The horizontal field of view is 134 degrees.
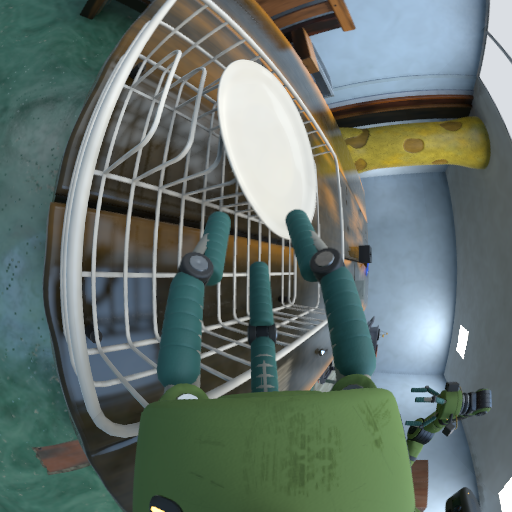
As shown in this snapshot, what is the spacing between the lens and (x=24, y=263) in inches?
18.78

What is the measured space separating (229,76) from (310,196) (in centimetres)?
18.0

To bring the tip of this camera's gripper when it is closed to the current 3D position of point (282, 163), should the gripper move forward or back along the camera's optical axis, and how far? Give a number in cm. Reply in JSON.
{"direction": "forward", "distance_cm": 10.3}

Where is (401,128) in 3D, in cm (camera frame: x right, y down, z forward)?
(213.1, -186.7, 232.9)

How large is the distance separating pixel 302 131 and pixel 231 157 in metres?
0.18

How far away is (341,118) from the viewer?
2.89 metres

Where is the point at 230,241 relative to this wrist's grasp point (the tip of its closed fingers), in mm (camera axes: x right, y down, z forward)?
(-39, -17, 188)

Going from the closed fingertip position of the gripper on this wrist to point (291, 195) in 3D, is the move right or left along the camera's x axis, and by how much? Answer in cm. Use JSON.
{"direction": "right", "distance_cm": 3.9}

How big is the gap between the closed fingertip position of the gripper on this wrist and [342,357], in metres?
0.08

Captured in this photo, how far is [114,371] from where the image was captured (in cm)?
11.1

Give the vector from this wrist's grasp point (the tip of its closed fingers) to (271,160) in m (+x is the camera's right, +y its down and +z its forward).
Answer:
(0.014, -0.094, 0.081)

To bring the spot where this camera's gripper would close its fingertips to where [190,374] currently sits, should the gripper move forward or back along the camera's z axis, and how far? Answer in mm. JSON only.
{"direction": "back", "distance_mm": 75}

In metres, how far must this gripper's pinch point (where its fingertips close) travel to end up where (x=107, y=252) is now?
0.14

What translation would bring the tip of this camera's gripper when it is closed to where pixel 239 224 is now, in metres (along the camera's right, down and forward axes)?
(-0.027, -0.044, 0.206)

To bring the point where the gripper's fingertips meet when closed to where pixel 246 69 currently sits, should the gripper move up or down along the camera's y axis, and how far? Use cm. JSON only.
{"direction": "up", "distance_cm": 17.7}

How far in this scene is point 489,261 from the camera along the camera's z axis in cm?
205.6

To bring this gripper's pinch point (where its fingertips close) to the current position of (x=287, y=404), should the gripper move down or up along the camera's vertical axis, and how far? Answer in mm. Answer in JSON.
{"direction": "down", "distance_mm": 30}

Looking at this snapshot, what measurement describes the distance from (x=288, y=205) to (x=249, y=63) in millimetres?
161

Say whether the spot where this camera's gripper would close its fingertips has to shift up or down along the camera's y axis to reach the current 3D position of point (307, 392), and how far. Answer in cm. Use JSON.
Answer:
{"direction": "down", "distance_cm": 4.2}

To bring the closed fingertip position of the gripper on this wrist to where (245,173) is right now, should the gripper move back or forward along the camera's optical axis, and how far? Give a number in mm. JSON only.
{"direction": "forward", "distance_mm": 38}
